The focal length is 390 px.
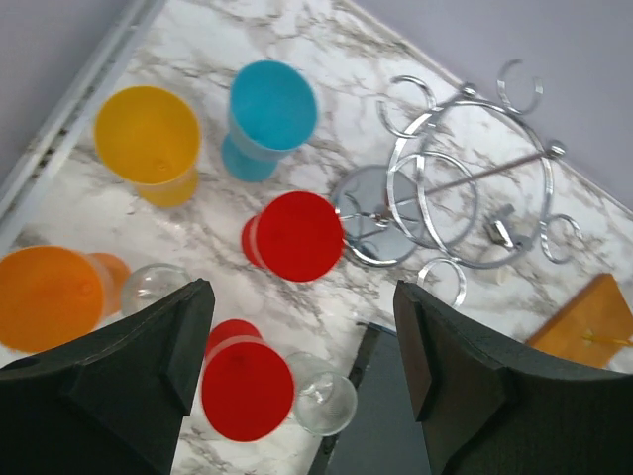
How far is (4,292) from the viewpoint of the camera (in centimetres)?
28.9

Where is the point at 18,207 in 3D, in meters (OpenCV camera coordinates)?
(-0.341, -0.034, 0.443)

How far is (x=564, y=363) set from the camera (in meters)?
0.072

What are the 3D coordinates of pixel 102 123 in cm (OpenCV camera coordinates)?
(-17.3, -9.2, 31.4)

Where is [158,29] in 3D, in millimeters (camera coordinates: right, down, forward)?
(-198, -261, 488)

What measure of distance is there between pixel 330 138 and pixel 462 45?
241 millimetres

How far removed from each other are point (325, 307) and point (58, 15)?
44.6cm

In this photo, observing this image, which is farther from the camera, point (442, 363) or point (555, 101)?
point (555, 101)

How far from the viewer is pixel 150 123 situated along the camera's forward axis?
1.069 ft

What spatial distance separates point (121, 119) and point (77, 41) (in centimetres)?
21.7

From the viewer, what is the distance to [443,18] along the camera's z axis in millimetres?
538

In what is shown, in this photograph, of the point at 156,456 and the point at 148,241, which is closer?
the point at 156,456

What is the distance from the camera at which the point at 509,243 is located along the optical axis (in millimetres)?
596

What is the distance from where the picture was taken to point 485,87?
615 mm

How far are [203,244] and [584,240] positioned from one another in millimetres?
644

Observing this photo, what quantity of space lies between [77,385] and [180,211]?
0.439 meters

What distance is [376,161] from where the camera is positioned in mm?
564

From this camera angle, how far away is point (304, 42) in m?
0.544

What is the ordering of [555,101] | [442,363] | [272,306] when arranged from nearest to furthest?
[442,363]
[272,306]
[555,101]

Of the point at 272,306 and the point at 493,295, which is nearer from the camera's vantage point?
the point at 272,306

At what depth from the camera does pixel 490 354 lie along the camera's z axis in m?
0.078

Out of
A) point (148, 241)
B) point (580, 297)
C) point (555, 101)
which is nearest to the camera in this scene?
point (148, 241)

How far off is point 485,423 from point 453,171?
1.906 ft
